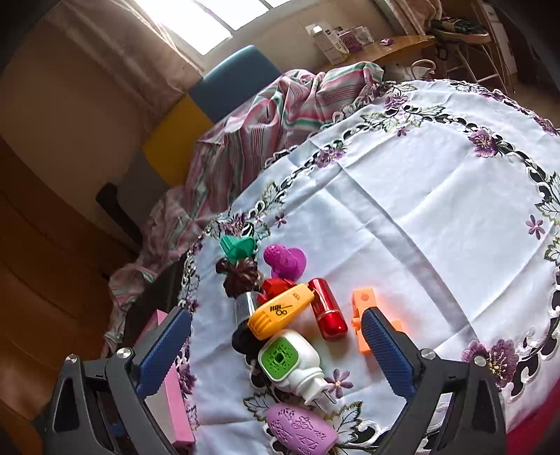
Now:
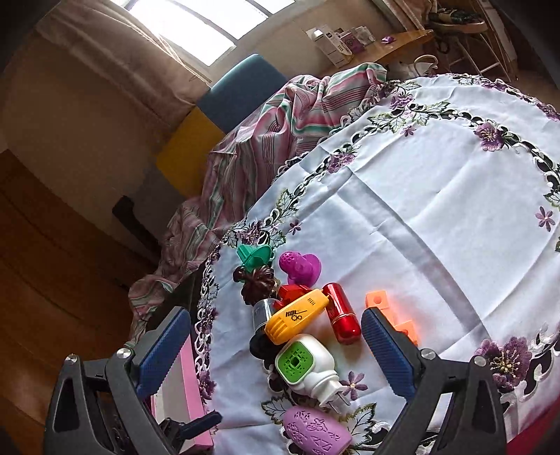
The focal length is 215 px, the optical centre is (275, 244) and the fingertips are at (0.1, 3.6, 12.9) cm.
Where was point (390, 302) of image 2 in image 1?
[377, 300]
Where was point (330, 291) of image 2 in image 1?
[316, 286]
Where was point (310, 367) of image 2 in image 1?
[295, 364]
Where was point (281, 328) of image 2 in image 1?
[266, 322]
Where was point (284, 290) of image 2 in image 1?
[268, 284]
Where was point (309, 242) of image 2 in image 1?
[295, 235]
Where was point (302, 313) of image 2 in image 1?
[287, 308]
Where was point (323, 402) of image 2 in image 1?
[308, 400]
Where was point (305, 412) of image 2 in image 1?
[289, 410]
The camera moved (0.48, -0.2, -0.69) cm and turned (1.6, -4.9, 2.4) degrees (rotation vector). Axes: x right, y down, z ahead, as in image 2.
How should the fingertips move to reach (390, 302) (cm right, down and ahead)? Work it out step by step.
Same point in image 1: (377, 300)
Lens distortion: too large to triangulate
Depth ≈ 18.7 cm
Right of the camera ≈ 11.4 cm
Down from the camera ≈ 5.7 cm
Offset = (right, down, depth) - fingertips = (11.4, 5.7, 18.7) - (0.1, 3.6, 12.9) = (11.3, 2.1, 5.8) cm
Between the fingers? no
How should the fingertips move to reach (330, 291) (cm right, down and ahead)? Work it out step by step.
Same point in image 1: (316, 286)
Lens distortion: small
With the camera's turn undone = (316, 286) rotated by (-1.6, 4.9, -2.4) degrees = (338, 291)
Parallax in x = 338 - 330 = 8 px, too small to triangulate
Depth ≈ 22.0 cm
Right of the camera ≈ 5.9 cm
Down from the camera ≈ 5.0 cm
Offset = (right, down, depth) - fingertips = (5.9, 5.0, 22.0) - (0.1, 3.6, 12.9) = (5.8, 1.4, 9.1) cm
Between the fingers? no
